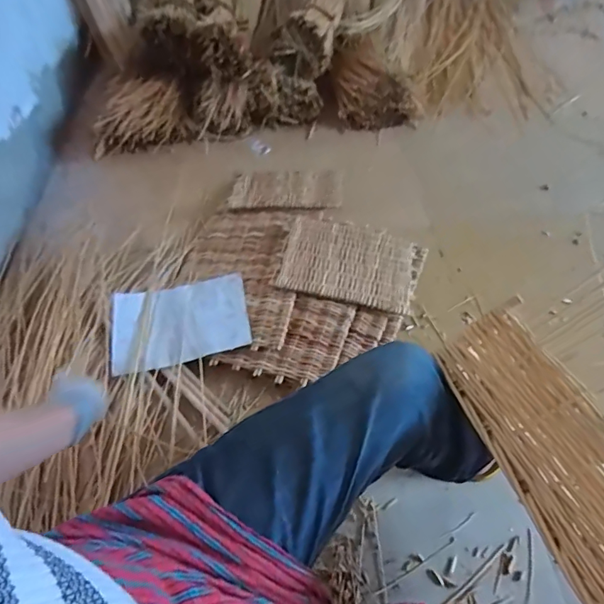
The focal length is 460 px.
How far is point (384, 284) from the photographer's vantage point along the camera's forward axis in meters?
1.112

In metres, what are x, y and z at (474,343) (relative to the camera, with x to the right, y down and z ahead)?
(0.212, 0.051, 0.559)

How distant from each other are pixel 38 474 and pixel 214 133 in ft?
3.815

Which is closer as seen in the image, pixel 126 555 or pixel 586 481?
pixel 126 555

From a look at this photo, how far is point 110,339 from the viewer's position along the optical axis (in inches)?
40.81

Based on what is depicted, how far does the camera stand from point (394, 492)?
0.877 m

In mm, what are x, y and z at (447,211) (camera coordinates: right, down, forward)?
(424, -263, 1324)

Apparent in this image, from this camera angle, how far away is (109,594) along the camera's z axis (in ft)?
0.815

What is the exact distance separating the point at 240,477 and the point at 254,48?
64.07 inches

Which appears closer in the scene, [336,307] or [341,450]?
[341,450]

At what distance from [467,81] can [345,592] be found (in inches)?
68.21

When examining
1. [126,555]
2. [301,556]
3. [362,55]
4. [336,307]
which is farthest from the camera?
[362,55]

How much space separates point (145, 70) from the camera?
62.01 inches

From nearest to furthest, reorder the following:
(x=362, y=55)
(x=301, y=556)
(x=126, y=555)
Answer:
1. (x=126, y=555)
2. (x=301, y=556)
3. (x=362, y=55)

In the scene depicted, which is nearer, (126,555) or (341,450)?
(126,555)

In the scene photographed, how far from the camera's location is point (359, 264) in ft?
3.764

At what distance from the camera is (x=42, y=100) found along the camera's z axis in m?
1.485

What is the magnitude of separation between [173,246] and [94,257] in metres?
0.211

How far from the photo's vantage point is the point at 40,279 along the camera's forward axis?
1131mm

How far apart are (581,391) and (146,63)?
1.655 metres

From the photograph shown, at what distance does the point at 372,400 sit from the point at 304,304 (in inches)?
23.82

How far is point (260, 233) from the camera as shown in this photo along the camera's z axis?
1240mm

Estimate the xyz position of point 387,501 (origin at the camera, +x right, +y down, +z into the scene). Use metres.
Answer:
(0.164, 0.379, 0.867)
